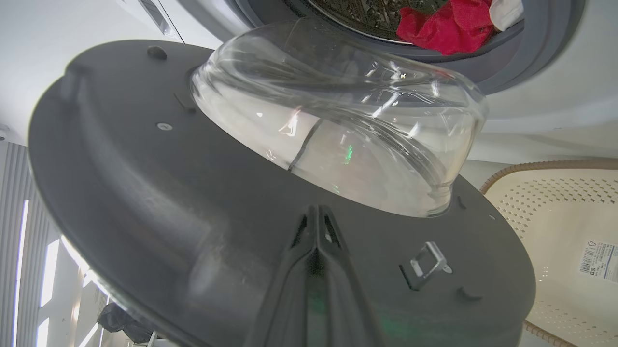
[request] Checking: how far is the spot at pixel column 510, row 30 from the spot at pixel column 379, row 38, in metres? Roughly is fine.
[reply] Close to 0.16 m.
[request] Distance of the spot at pixel column 109, row 86 from the lens, in metres? Roughly is fine.
[reply] 0.14 m, roughly.
[request] Depth check: is the spot at pixel column 379, row 38 in front of the spot at pixel column 510, row 30 from the camera's point of view? Answer yes or no.
[reply] No.
[request] Next: the spot at pixel column 528, row 89 or the spot at pixel column 389, row 45, which is closer to the camera?
[reply] The nearer one is the spot at pixel column 528, row 89.
[request] Of the spot at pixel column 516, row 49 and the spot at pixel column 559, row 319, which is a longer way from the camera?
[reply] The more distant is the spot at pixel column 559, row 319.
[request] Measure the spot at pixel column 559, row 319 to the spot at pixel column 528, row 89, straight line. Use metres. Roughly is fine.
[reply] My estimate is 0.35 m.
